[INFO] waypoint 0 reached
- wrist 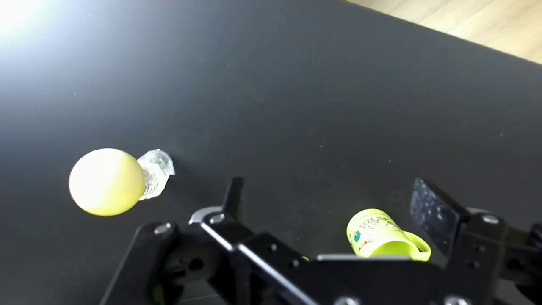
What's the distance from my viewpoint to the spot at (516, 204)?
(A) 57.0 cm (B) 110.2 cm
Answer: (A) 57.0 cm
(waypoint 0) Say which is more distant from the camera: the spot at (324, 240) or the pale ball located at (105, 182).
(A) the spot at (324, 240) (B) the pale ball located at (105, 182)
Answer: (A) the spot at (324, 240)
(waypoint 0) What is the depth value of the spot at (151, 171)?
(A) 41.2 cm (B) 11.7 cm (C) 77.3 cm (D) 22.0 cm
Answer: (A) 41.2 cm
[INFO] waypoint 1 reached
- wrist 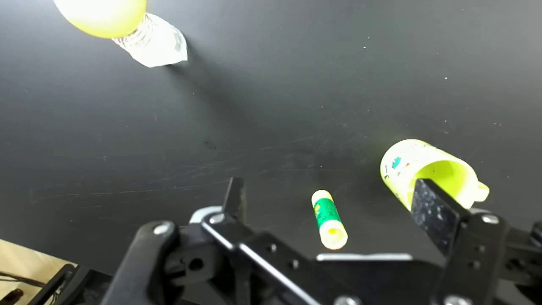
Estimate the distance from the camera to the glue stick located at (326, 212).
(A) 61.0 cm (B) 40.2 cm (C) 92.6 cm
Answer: (B) 40.2 cm
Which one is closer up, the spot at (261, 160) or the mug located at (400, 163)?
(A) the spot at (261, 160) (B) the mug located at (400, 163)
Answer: (B) the mug located at (400, 163)
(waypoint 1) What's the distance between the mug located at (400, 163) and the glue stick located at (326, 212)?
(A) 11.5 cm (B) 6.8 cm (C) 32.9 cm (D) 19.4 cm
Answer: (A) 11.5 cm
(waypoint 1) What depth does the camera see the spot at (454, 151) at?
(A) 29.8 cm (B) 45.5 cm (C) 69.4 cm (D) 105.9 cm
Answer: (B) 45.5 cm
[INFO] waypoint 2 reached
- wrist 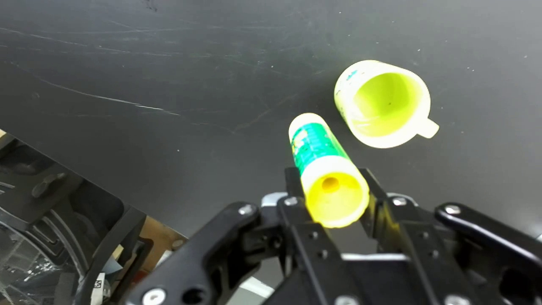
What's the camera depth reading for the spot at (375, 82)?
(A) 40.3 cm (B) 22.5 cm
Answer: (A) 40.3 cm
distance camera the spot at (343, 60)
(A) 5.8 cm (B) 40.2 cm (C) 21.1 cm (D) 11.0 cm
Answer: (B) 40.2 cm
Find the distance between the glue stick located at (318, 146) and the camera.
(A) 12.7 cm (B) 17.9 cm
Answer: (B) 17.9 cm
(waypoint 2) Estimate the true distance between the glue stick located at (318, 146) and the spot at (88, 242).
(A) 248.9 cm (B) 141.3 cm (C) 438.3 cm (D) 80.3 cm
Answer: (D) 80.3 cm
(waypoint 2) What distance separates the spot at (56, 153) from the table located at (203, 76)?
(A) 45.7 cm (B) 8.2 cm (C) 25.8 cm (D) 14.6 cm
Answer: (C) 25.8 cm
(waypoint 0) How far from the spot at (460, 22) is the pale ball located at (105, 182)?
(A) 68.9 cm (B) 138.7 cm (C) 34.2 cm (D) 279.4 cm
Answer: (B) 138.7 cm
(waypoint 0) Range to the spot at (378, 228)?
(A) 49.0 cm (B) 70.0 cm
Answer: (A) 49.0 cm
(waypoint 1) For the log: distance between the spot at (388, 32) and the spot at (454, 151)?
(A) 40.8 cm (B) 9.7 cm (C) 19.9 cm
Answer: (C) 19.9 cm
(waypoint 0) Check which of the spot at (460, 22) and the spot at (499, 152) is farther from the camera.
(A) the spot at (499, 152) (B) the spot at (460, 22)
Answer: (B) the spot at (460, 22)
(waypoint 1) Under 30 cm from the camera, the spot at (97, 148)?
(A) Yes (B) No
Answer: (B) No
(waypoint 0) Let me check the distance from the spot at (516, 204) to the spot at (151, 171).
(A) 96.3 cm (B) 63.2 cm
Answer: (B) 63.2 cm
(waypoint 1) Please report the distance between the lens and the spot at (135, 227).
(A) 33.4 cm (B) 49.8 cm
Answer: (B) 49.8 cm
